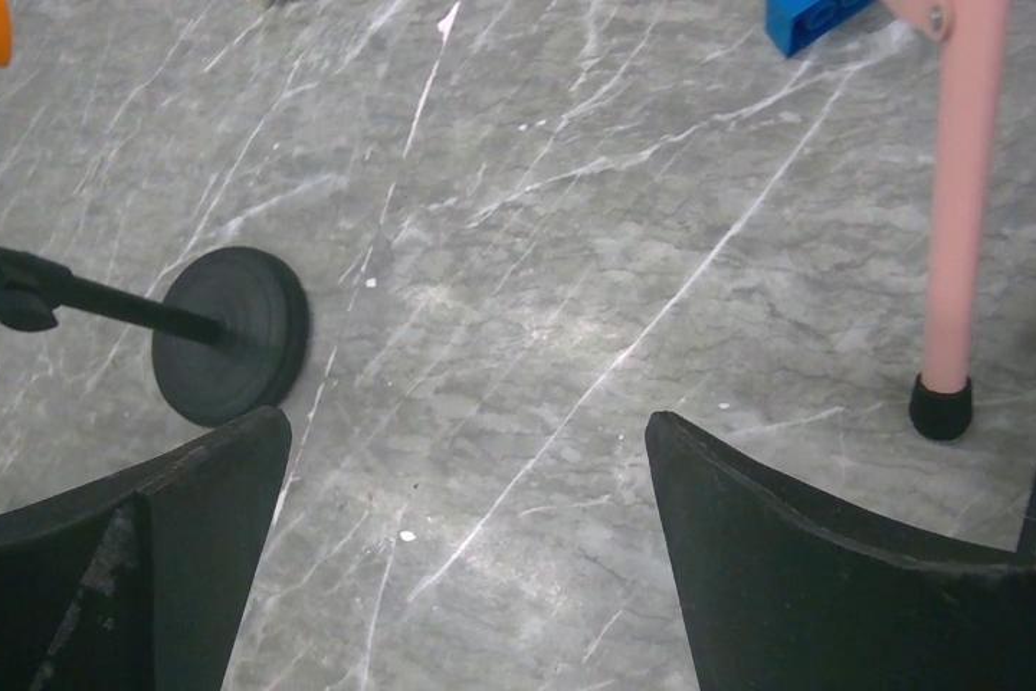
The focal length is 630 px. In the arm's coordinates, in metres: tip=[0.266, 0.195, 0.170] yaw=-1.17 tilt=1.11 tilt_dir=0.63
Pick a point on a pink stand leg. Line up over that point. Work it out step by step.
Pink stand leg: pixel (973, 53)
Going straight down, the gripper lands at: (617, 442)
Error right in the image ≈ 0.121 m
Error up in the image ≈ 0.090 m
Image right, in the arm's axes = (cos(yaw), sin(yaw)) = (cos(-1.17), sin(-1.17)) = (0.390, -0.921)
Image up, in the arm's axes = (-sin(yaw), cos(yaw)) = (0.921, 0.390)
Move = error right · image right + error up · image up = 0.121 · (0.390, -0.921) + 0.090 · (0.921, 0.390) = (0.130, -0.076) m
Goal = tip + move = (0.266, 0.195) + (0.130, -0.076) = (0.396, 0.119) m
Distance to move = √(0.130² + (-0.076)²) = 0.151 m
Lined up already (within 0.02 m)? 0.151 ≥ 0.02, so no
